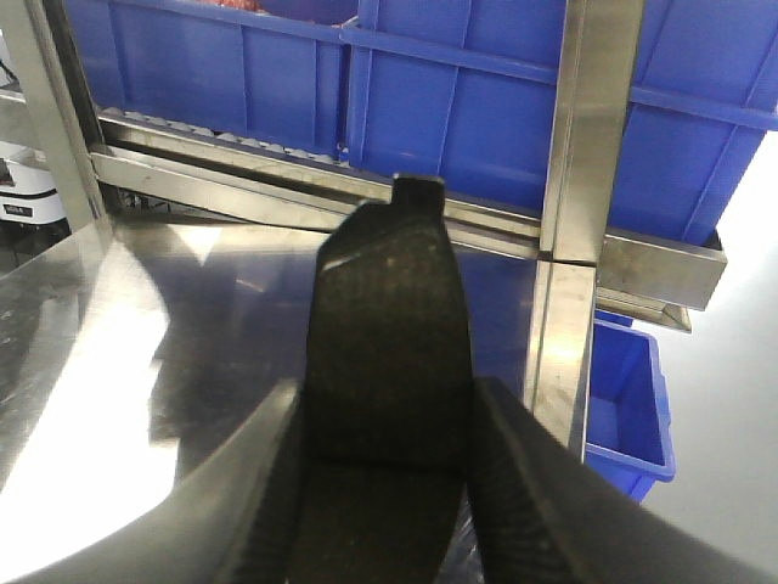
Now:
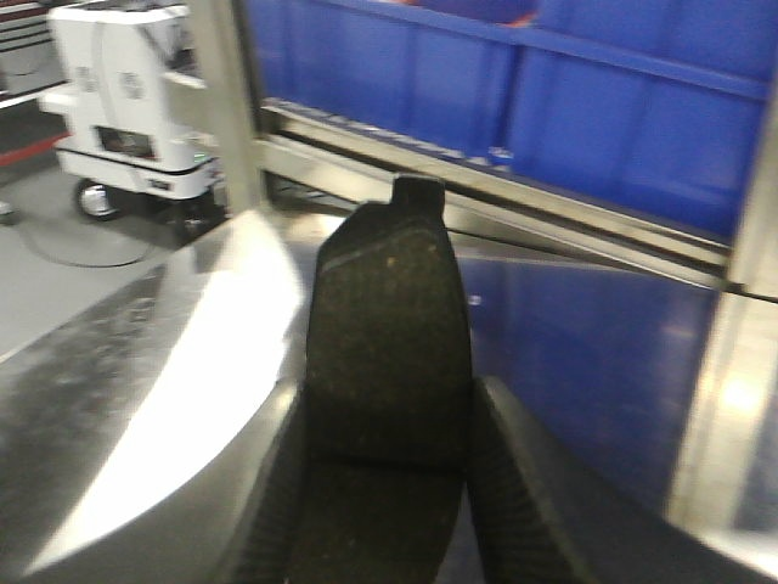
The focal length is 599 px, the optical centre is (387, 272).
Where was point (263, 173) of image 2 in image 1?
[100, 186]
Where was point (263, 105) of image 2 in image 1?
[98, 116]
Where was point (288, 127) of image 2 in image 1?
[124, 136]
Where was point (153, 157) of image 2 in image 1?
[7, 181]
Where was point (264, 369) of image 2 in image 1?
[97, 380]
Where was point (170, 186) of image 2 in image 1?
[29, 211]
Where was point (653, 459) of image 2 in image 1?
hidden
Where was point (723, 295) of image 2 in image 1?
[537, 263]
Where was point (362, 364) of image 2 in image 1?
moved
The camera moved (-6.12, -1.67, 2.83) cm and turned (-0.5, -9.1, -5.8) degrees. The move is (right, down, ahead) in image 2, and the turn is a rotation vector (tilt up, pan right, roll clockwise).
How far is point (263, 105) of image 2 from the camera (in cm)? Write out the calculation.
Same point in image 1: (98, 116)
Lens distortion: small
Corrected for the turn = (98, 116) rotated by (0.5, 9.1, 5.8) degrees = (223, 97)
Disparity in x = 223 − 263 = -40 px
Pixels from centre = 223 − 387 = -164 px
Depth = (focal length × move right − pixels from centre × move ahead) ÷ disparity = (599 × (-6.12) − (-164) × 2.83) ÷ (-40) = (-3665.88 − (-464.12)) ÷ (-40) = -3201.76 ÷ (-40) = 80.0 cm
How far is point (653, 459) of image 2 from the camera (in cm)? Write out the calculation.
Same point in image 1: hidden, so can't triangulate
Estimated depth ≈ 41.4 cm
